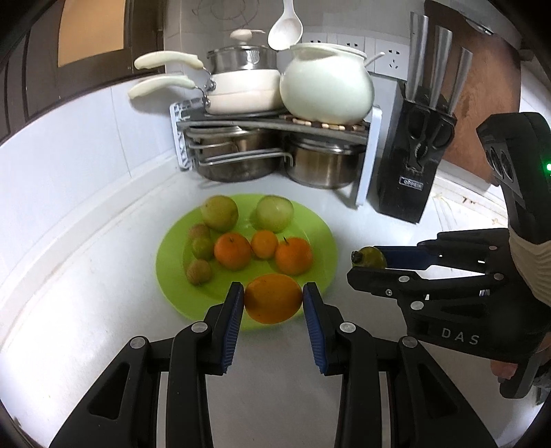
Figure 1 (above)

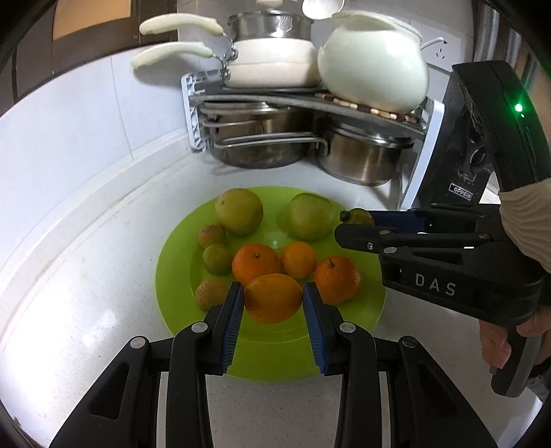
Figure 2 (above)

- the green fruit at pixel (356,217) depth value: 154 millimeters
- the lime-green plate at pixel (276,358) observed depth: 133 millimeters
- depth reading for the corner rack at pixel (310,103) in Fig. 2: 225 millimeters
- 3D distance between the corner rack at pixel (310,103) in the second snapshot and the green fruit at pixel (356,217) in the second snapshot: 166 millimeters
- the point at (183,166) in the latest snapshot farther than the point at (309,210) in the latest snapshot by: 162 millimeters
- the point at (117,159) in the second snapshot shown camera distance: 270 millimeters
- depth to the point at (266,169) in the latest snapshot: 346 millimeters
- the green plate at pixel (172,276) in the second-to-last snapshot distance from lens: 215 millimeters
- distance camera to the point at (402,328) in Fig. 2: 156 millimeters
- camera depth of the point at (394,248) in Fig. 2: 91 millimeters
